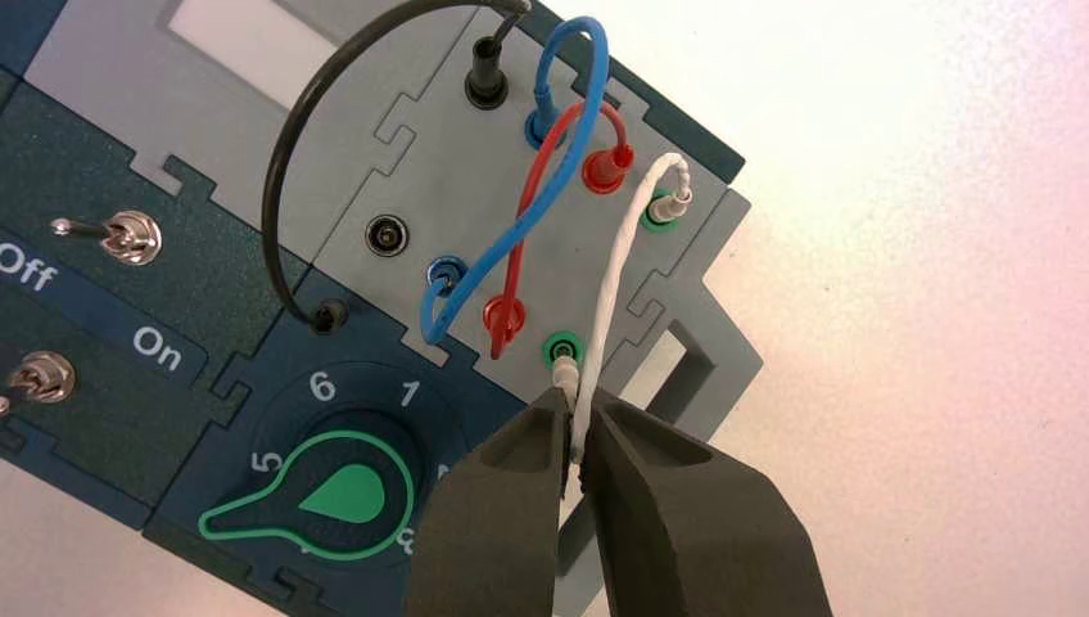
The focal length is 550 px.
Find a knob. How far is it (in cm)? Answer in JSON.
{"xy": [340, 494], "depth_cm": 16.4}
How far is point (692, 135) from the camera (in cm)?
18.0
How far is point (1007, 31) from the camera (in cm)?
26.7
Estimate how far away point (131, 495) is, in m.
0.18
